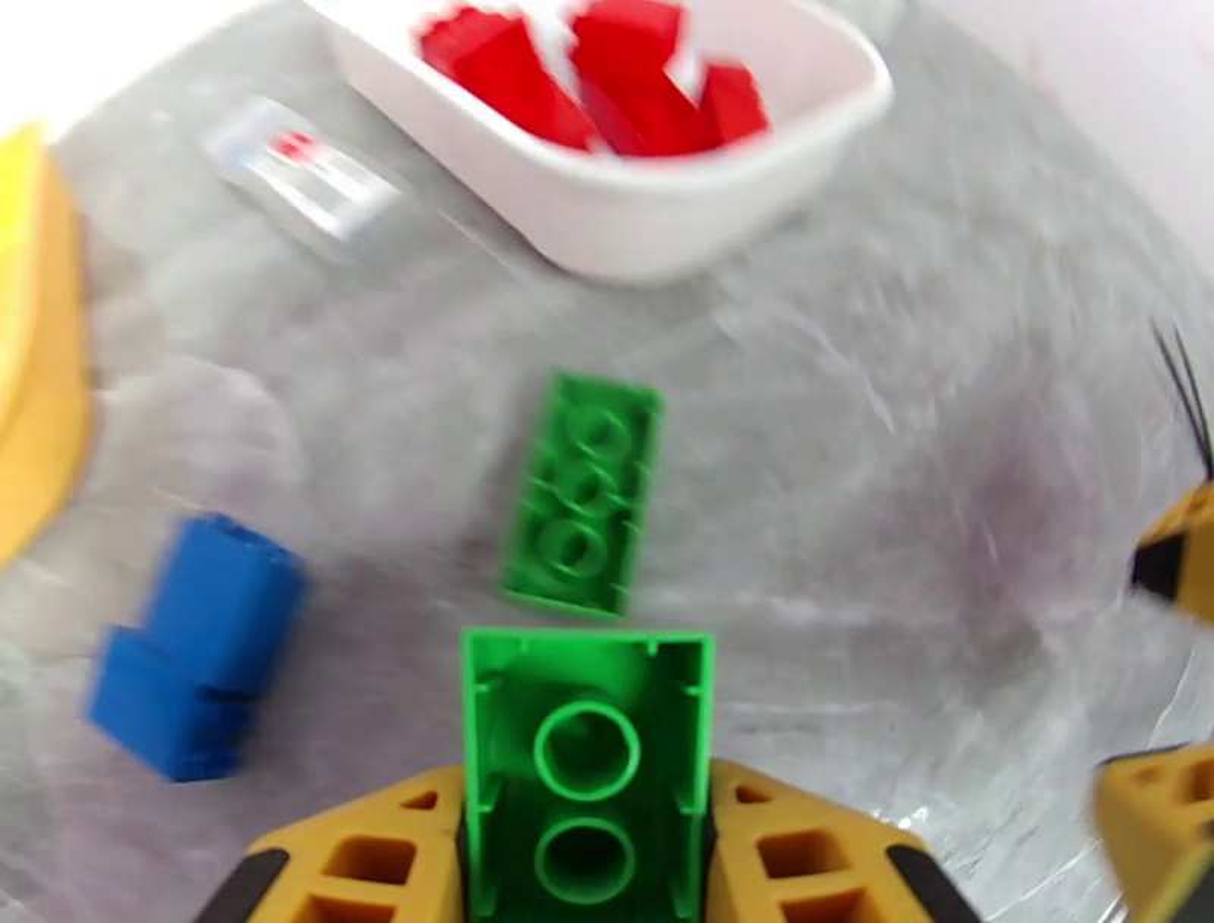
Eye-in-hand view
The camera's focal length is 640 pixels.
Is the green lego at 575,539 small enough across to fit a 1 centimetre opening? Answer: No.
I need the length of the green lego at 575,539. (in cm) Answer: 6.4 centimetres.
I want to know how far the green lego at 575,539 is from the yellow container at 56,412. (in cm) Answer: 18.8 centimetres.
